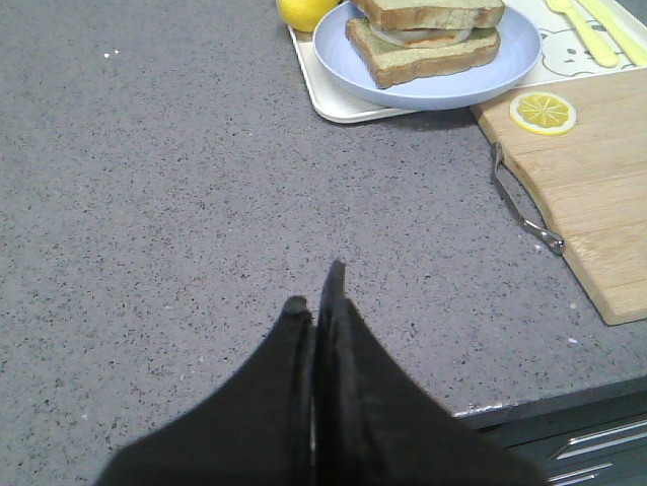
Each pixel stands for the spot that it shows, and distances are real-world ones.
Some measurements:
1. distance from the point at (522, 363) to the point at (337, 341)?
27.0 cm.
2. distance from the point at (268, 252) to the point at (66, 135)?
24.7 cm.
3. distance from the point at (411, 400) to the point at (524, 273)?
31.9 cm.
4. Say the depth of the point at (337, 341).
9.7 cm.
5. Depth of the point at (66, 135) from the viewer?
47.6 cm.
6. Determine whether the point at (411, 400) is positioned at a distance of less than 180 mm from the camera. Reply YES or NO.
YES.
